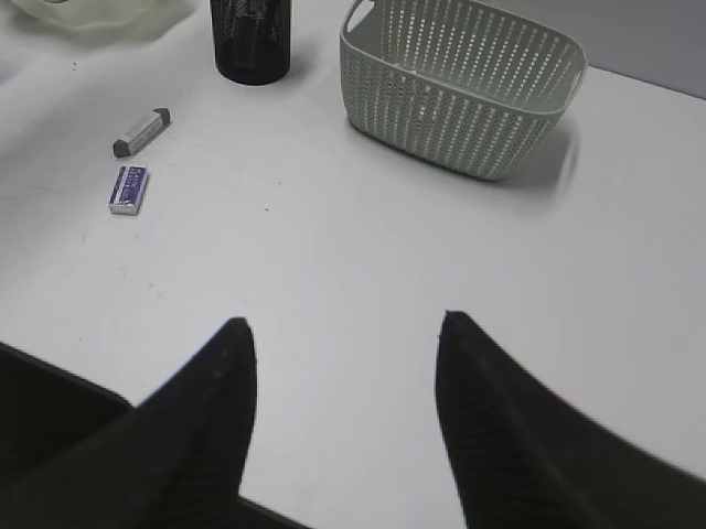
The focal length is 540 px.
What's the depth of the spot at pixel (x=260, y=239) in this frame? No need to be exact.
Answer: Roughly 43 cm.
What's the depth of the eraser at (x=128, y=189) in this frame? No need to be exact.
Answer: Roughly 44 cm.
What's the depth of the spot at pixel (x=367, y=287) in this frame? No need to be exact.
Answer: Roughly 41 cm.
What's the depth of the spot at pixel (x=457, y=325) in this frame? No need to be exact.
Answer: Roughly 11 cm.
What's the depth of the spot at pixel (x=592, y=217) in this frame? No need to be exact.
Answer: Roughly 48 cm.
